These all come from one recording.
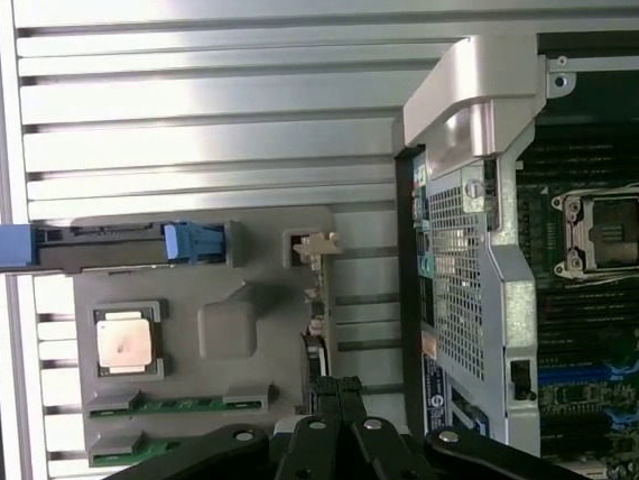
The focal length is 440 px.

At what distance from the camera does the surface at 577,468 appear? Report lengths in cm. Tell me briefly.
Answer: Around 35.7 centimetres.
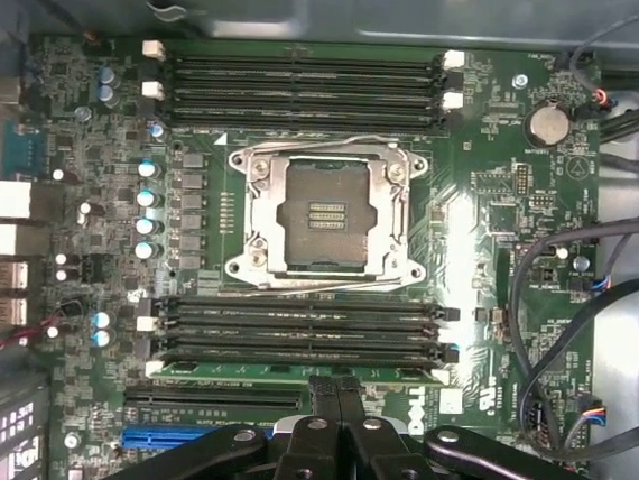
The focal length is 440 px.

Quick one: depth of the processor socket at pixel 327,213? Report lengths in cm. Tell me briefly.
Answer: That's 22.8 centimetres.
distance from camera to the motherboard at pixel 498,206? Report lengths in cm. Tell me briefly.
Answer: It's 23.2 centimetres away.
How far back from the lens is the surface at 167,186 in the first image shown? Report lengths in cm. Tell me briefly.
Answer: About 37.4 centimetres.
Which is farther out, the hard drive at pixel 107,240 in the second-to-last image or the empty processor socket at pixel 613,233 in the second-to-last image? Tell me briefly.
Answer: The empty processor socket is further away.
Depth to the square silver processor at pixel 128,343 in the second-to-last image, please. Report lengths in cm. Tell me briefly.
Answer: 35.1 centimetres from the camera.
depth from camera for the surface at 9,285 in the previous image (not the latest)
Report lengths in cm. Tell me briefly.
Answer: 37.1 centimetres, roughly.
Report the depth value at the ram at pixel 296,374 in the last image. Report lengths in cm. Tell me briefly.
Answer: That's 20.7 centimetres.
